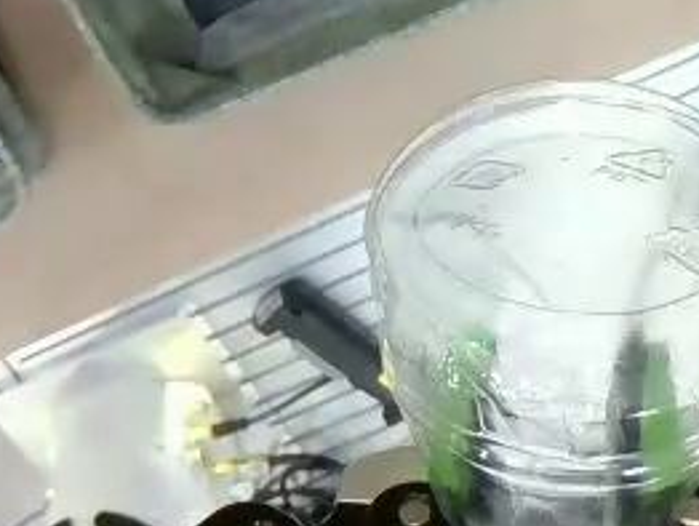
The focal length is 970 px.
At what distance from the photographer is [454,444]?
0.358ft

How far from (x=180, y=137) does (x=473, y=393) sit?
545 mm

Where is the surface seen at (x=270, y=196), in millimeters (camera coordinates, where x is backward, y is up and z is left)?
(-657, 44, 54)

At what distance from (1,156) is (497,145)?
1.615ft

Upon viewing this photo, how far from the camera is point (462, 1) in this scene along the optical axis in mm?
515

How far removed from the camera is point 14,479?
1988 mm

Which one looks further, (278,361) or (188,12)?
(278,361)

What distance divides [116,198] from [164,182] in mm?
36

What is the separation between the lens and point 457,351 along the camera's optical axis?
0.364 feet

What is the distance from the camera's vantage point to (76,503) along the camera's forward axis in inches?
30.05

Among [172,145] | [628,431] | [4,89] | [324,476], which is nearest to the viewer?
[628,431]

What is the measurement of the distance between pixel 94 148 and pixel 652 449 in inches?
22.47

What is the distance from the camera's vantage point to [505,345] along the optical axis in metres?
0.109

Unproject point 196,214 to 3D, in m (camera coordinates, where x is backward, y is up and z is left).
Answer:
(-0.661, 0.032, 0.106)

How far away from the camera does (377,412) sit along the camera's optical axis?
0.931 m

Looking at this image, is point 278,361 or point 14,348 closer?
point 14,348

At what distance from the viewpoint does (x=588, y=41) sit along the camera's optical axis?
60.7 cm
